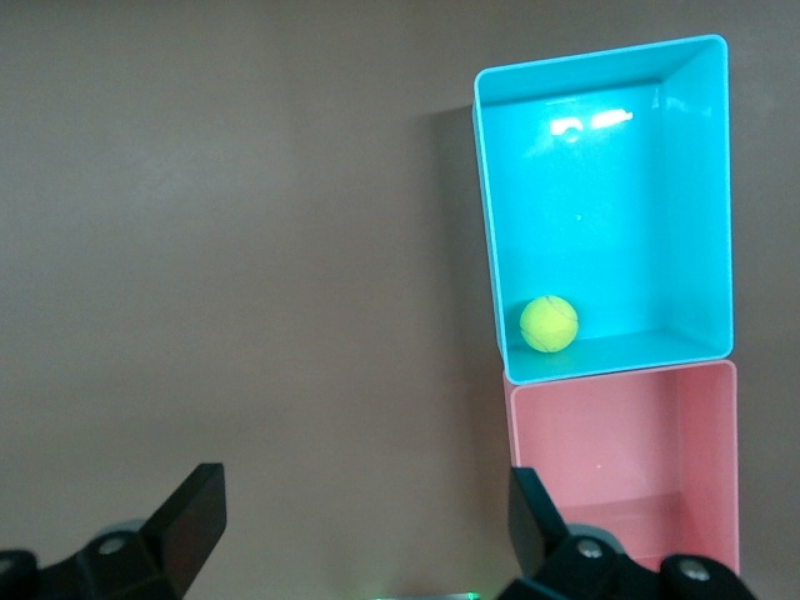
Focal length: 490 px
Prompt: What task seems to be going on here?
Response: The gripper seems to be moving a tennis ball into or out of a bin.

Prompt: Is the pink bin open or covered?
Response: Open, with no lid

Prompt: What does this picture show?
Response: Two open plastic bins, one blue with a tennis ball in it and one pink, sit end to end on a grey-brown surface, with black gripper fingers at the bottom edge.

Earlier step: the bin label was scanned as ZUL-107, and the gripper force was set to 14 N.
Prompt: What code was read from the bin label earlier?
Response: The bin label was scanned as ZUL-107.

Prompt: How far ahead of the fingertips is the yellow-green tennis ball at (549, 321), measured along the gripper's pointing direction (centimeters)?
Response: Looks like 38.5 cm.

